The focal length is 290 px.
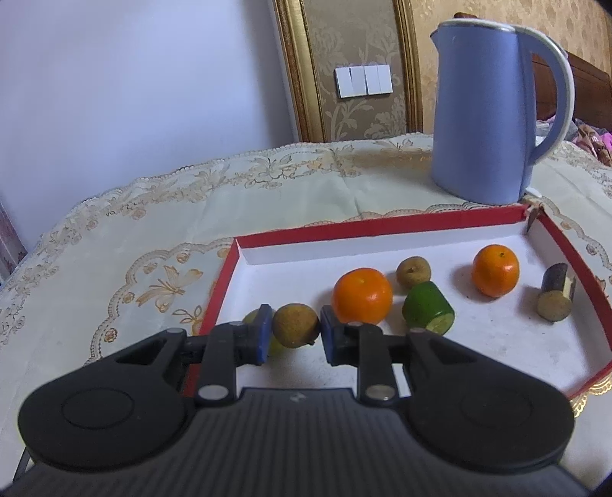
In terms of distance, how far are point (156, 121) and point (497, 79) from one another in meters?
0.87

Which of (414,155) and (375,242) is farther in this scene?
(414,155)

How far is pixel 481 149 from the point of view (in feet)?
0.91

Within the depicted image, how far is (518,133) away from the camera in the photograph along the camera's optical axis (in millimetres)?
247

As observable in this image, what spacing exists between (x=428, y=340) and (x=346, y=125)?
81.4cm

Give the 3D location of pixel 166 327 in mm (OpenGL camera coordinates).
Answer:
(-119, -79, -234)

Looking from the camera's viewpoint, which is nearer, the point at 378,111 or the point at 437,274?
the point at 437,274

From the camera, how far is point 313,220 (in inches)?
13.30

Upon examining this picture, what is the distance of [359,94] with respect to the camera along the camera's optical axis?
74.3 centimetres

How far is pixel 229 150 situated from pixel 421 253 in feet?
2.46

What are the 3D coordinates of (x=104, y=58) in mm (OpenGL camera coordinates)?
(-593, 564, -590)

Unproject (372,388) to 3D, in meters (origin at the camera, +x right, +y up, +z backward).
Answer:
(0.019, -0.036, -0.062)

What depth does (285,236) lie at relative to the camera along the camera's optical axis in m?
0.27

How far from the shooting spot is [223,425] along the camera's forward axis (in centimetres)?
5.0

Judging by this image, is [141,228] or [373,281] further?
[141,228]

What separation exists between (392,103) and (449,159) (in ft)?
1.85

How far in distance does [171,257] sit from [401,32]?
86.1 centimetres

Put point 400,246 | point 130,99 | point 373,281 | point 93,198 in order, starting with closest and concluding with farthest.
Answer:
1. point 373,281
2. point 400,246
3. point 93,198
4. point 130,99

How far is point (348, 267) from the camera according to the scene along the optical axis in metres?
0.26

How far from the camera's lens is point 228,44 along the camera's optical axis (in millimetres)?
674

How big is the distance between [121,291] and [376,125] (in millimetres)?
811

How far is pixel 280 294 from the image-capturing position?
0.25 m

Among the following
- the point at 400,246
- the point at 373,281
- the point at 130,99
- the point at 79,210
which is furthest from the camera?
the point at 130,99
